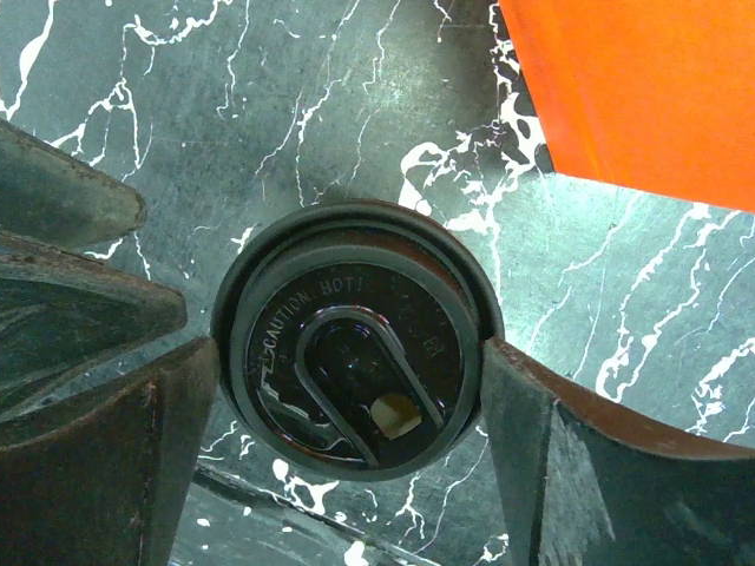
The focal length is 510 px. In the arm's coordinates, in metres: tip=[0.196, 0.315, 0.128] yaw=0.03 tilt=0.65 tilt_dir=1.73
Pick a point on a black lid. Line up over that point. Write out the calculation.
Black lid: pixel (348, 342)
Going straight down, the gripper lands at: (344, 348)
Error right in the image: about 0.002 m
Error up in the image: about 0.005 m
Image right, in the arm's axes = (cos(yaw), sin(yaw)) = (cos(0.03), sin(0.03)) = (1.000, 0.030)
Image up, in the arm's axes = (-sin(yaw), cos(yaw)) = (-0.030, 1.000)
Move = error right * image right + error up * image up = 0.002 * (1.000, 0.030) + 0.005 * (-0.030, 1.000) = (0.002, 0.005) m
Target = tip + move = (0.196, 0.315) + (0.002, 0.005) = (0.198, 0.320) m
Length of the move = sqrt(0.002^2 + 0.005^2) = 0.005 m
Lined up before moving (within 0.02 m)? 0.005 < 0.02, so yes
